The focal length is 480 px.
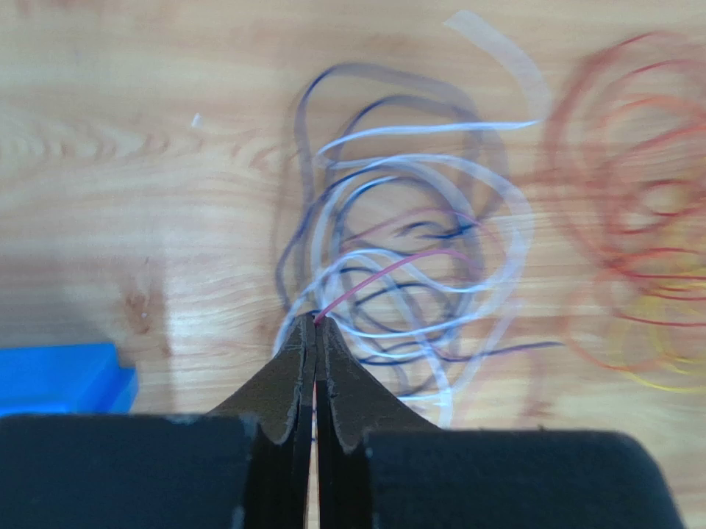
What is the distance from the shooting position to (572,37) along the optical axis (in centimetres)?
30.4

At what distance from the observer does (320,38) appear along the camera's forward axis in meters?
0.272

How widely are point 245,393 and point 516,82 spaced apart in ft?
0.923

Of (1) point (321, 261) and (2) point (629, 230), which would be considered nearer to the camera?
(1) point (321, 261)

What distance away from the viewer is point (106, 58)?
0.820ft

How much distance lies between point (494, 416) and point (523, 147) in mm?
185

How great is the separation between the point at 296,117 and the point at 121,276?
5.46 inches

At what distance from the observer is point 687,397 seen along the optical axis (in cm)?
37.5

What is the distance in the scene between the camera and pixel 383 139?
0.290 m

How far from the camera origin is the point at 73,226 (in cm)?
26.1

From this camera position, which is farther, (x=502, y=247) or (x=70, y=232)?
(x=502, y=247)

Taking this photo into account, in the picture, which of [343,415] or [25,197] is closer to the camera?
[343,415]

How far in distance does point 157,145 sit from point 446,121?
0.171 meters

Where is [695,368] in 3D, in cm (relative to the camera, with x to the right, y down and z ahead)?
(25.5, 7.8, 37.1)

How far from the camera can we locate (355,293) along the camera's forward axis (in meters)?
0.303

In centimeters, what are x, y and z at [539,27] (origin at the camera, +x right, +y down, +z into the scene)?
(11.3, -14.4, 29.8)

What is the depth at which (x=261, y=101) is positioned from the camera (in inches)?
10.67
